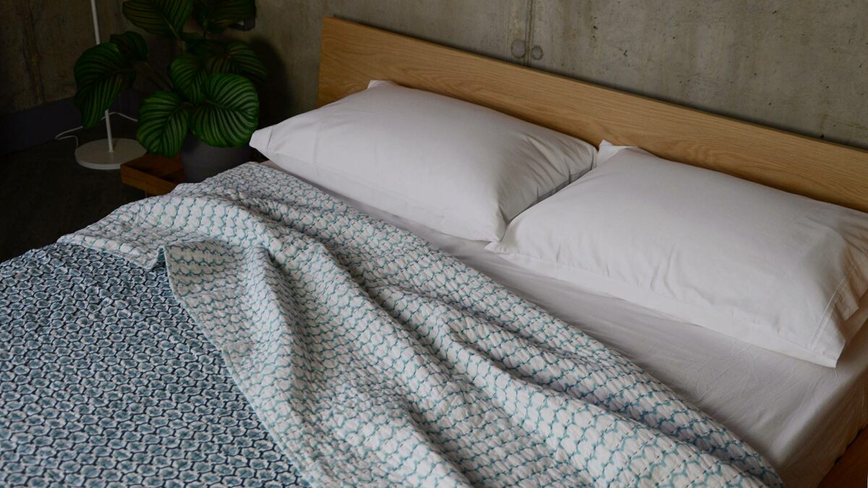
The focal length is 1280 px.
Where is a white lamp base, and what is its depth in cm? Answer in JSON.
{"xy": [105, 158], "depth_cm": 383.9}
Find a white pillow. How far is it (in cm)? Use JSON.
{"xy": [427, 156], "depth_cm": 276.3}
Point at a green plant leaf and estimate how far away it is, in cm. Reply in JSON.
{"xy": [100, 80], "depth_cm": 332.7}
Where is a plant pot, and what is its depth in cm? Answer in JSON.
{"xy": [209, 159], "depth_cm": 340.2}
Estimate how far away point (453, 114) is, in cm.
287.2
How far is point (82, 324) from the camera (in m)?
2.422
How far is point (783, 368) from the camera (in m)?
2.404
